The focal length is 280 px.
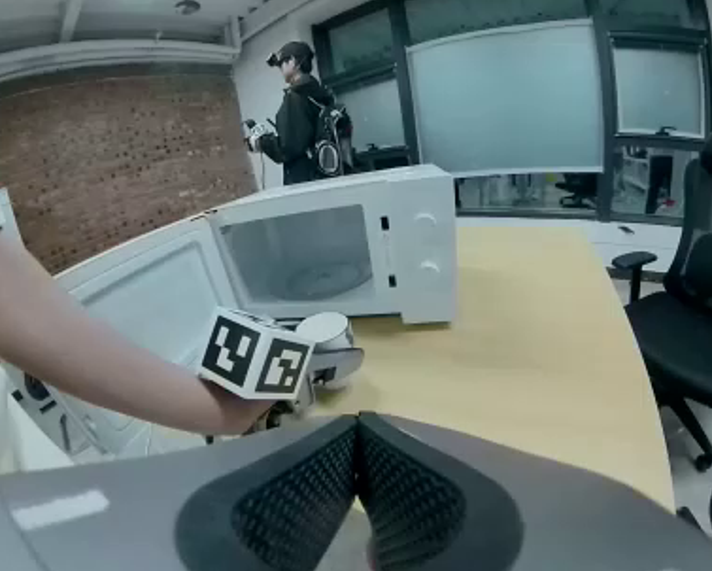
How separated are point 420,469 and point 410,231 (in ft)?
1.22

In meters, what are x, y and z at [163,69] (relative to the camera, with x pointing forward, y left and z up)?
(2.242, 2.046, 2.268)

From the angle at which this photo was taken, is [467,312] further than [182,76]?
No

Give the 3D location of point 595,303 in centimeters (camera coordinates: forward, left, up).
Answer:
(43.5, -44.3, -3.5)

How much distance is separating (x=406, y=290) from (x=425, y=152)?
2467 millimetres

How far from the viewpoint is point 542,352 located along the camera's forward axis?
37.1 centimetres

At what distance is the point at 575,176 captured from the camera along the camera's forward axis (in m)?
1.95

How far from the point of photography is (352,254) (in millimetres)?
760

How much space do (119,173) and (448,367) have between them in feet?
10.60

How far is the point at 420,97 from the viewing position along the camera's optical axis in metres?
2.29

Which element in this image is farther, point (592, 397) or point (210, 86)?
point (210, 86)

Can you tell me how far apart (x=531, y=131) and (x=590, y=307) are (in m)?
2.23

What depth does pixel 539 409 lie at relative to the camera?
291 millimetres

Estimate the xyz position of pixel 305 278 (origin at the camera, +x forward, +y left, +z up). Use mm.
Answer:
(677, 122, 16)

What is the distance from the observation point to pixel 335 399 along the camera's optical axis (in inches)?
15.09

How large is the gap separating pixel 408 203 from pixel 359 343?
0.24 m

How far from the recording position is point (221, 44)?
2507mm

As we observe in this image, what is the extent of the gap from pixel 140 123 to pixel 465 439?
11.468ft

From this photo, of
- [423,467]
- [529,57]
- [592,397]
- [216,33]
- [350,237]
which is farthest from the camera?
[216,33]

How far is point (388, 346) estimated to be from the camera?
18.24 inches

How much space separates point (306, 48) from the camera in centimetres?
134.0

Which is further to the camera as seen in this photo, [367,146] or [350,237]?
[367,146]

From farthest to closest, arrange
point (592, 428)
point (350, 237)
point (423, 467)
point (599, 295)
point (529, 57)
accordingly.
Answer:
point (529, 57), point (350, 237), point (599, 295), point (592, 428), point (423, 467)
